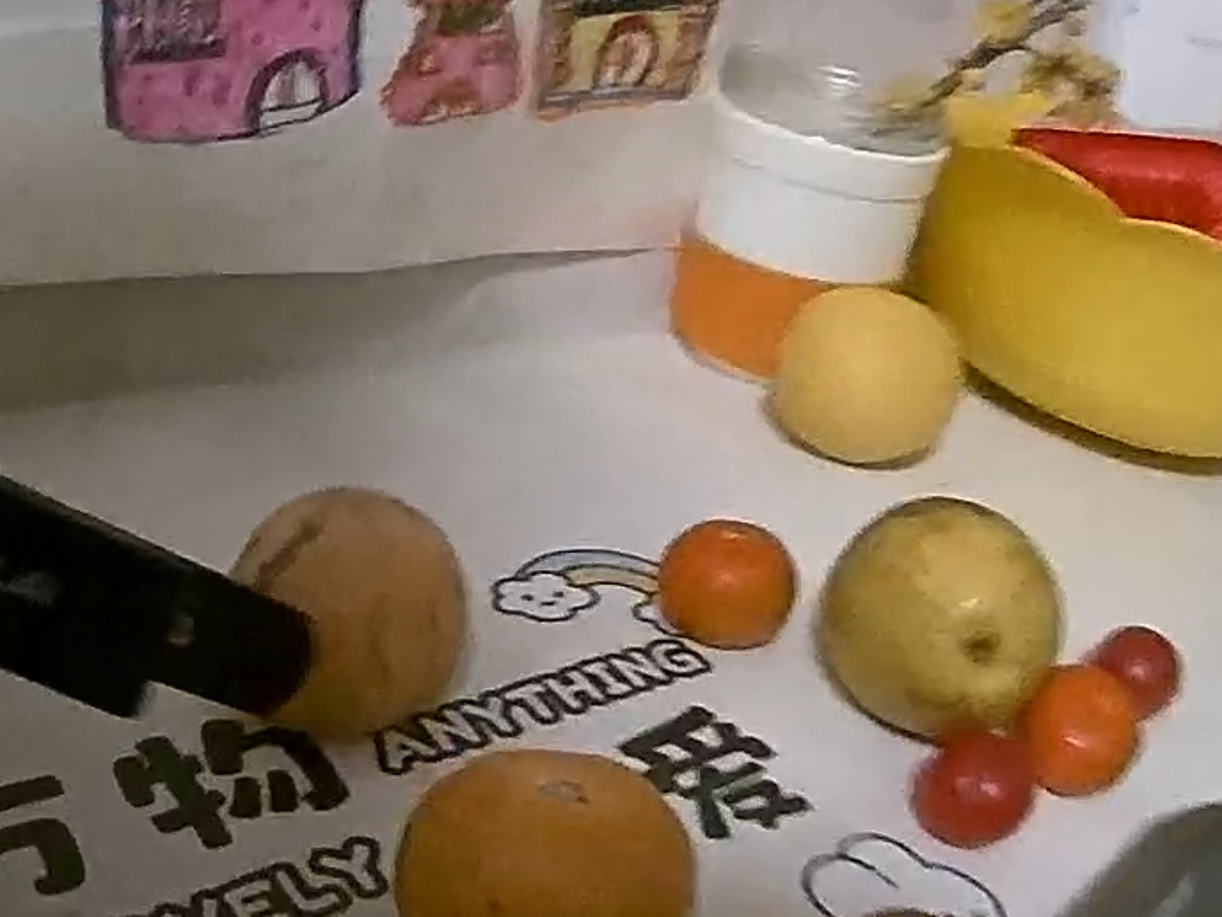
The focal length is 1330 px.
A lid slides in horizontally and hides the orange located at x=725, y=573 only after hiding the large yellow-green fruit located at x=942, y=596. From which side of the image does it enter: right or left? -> right
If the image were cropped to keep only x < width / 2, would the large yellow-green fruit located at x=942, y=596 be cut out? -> yes
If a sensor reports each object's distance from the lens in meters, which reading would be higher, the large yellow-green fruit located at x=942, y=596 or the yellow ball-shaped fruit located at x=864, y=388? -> the yellow ball-shaped fruit
